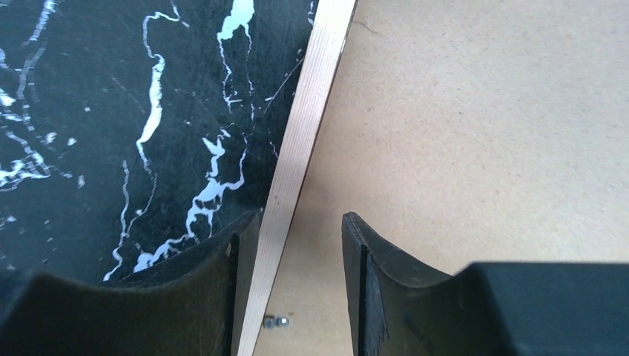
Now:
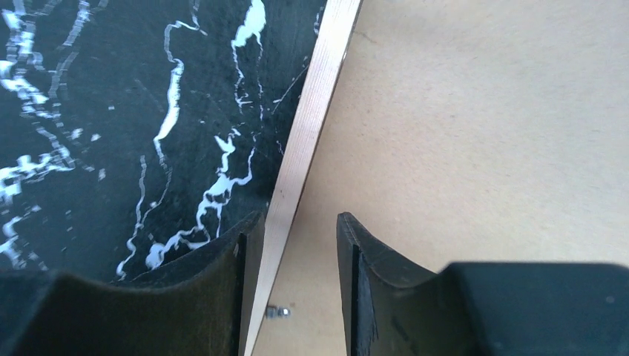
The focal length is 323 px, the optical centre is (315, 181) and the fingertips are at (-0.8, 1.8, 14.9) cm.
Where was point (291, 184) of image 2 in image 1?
[287, 190]
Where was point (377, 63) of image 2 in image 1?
[379, 56]
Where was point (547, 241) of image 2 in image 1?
[559, 243]
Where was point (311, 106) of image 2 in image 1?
[307, 104]
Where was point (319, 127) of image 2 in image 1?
[316, 128]
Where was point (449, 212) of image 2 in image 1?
[456, 215]
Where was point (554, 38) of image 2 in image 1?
[573, 24]
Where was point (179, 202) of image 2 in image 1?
[166, 209]
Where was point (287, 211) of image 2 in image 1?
[283, 217]
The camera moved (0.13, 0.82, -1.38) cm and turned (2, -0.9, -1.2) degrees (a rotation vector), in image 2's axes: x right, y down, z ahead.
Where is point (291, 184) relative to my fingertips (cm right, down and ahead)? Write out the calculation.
Match in image 1: (287, 190)
Lens distortion: small
Without the rotation = (287, 190) rotated by (-2, 0.9, 1.2) degrees = (292, 201)
Disparity in y = 201 - 184 = 17 px
Pixels from centre = 201 - 181 = 20 px
Depth = (focal length · move down - pixels from centre · move ahead) / disparity = (323 · 0.82 - 20 · (-1.38)) / 17 = (264.86 - (-27.6)) / 17 = 292.46 / 17 = 17.2 cm
Right of the camera = (x - centre x) · depth / focal length = (291 - 315) · 17.2 / 323 = -1.3 cm
Down from the camera = (y - centre y) · depth / focal length = (184 - 181) · 17.2 / 323 = 0.2 cm
Offset = (right, down, depth) - fingertips = (-1.3, 0.2, 17.2) - (-0.8, 1.8, 14.9) = (-0.5, -1.6, 2.3) cm
Would closing now pinch that exact spot? no
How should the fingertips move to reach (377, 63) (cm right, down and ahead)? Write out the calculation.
Match in image 1: (379, 56)
Lens distortion: small
Without the rotation = (379, 56) rotated by (-2, 0.9, 1.2) degrees = (386, 70)
Disparity in x = 386 - 377 = 9 px, too small to triangulate
Estimated depth ≈ 16.7 cm
Right of the camera = (x - centre x) · depth / focal length = (377 - 315) · 16.7 / 323 = 3.2 cm
Down from the camera = (y - centre y) · depth / focal length = (63 - 181) · 16.7 / 323 = -6.1 cm
Offset = (right, down, depth) - fingertips = (3.2, -6.1, 16.7) - (-0.8, 1.8, 14.9) = (4.0, -7.9, 1.8) cm
Would closing now pinch that exact spot? no
